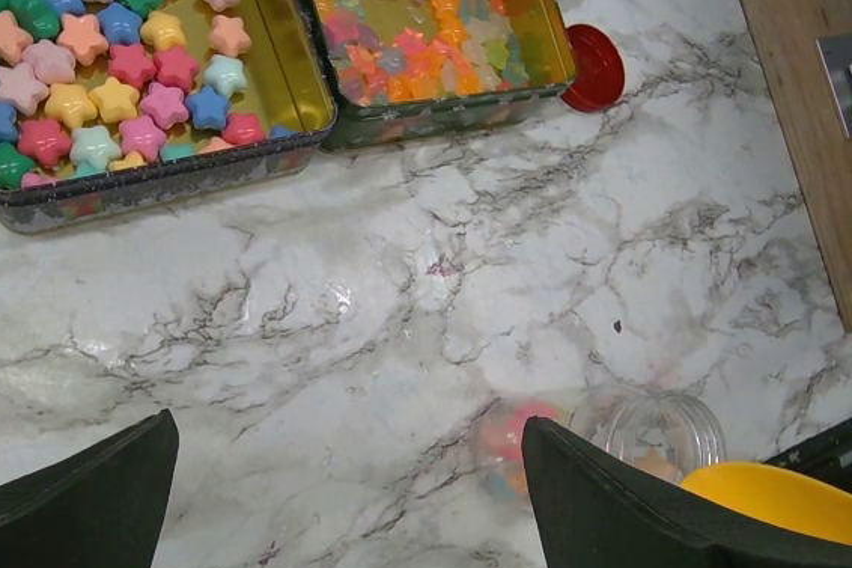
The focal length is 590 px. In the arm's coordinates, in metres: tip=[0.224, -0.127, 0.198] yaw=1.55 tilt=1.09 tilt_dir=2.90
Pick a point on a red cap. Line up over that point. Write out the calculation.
Red cap: at (596, 91)
Going straight down, the gripper lands at: (233, 445)
Error right in the picture ≈ 0.257 m
Error up in the picture ≈ 0.264 m
Picture right, in the arm's axes = (cos(yaw), sin(yaw)) = (cos(1.55), sin(1.55)) = (0.021, 1.000)
Picture up, in the arm's axes = (-sin(yaw), cos(yaw)) = (-1.000, 0.021)
Move = error right · picture right + error up · picture up = 0.257 · (0.021, 1.000) + 0.264 · (-1.000, 0.021) = (-0.259, 0.263) m
New position = tip + move = (0.224, -0.127) + (-0.259, 0.263) = (-0.035, 0.136) m
Distance to move = √((-0.259)² + 0.263²) = 0.369 m
Already lined up (within 0.02 m)? 0.369 ≥ 0.02, so no
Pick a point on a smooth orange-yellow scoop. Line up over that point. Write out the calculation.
Smooth orange-yellow scoop: at (780, 497)
Going straight down, the gripper lands at: (233, 445)
Error right in the picture ≈ 0.219 m
Error up in the picture ≈ -0.026 m
Picture right, in the arm's axes = (cos(yaw), sin(yaw)) = (cos(1.55), sin(1.55)) = (0.021, 1.000)
Picture up, in the arm's axes = (-sin(yaw), cos(yaw)) = (-1.000, 0.021)
Move = error right · picture right + error up · picture up = 0.219 · (0.021, 1.000) + (-0.026) · (-1.000, 0.021) = (0.031, 0.218) m
New position = tip + move = (0.224, -0.127) + (0.031, 0.218) = (0.255, 0.091) m
Distance to move = √(0.031² + 0.218²) = 0.220 m
Already lined up (within 0.02 m)? 0.220 ≥ 0.02, so no
